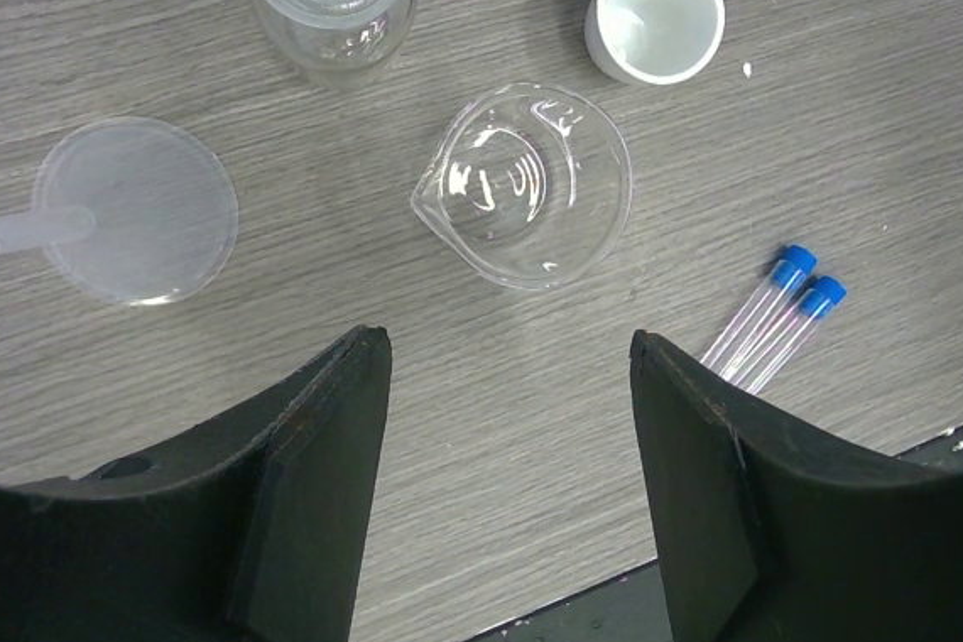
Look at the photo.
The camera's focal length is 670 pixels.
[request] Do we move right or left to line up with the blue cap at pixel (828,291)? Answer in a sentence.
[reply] I'm going with right.
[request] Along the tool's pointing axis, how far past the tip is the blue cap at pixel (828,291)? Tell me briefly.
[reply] 86 millimeters along the approach axis.
